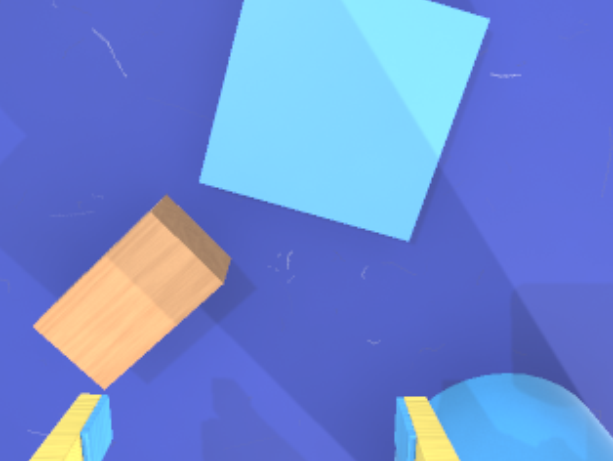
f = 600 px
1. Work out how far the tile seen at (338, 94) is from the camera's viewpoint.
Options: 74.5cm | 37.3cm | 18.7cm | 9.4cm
18.7cm
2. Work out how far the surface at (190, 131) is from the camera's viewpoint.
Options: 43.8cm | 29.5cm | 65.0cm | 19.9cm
19.9cm
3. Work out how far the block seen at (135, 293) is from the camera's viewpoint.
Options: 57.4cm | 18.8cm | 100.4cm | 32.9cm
18.8cm
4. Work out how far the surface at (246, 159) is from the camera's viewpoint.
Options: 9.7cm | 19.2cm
19.2cm
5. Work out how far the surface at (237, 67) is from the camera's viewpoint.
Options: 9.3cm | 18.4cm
18.4cm
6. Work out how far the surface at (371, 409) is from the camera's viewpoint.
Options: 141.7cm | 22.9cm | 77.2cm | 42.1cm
22.9cm
